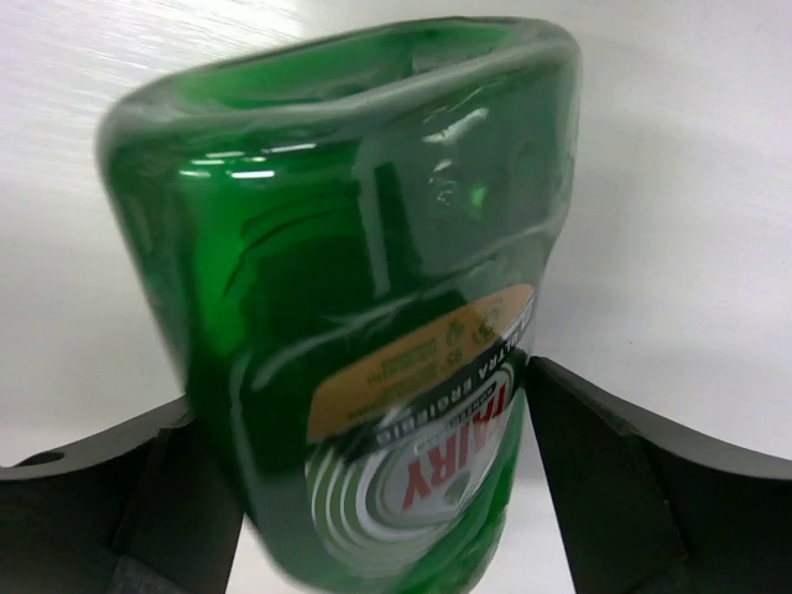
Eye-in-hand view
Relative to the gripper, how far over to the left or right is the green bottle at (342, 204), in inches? 0.4 inches left
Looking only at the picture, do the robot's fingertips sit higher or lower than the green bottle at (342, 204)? lower
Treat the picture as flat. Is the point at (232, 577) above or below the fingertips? below
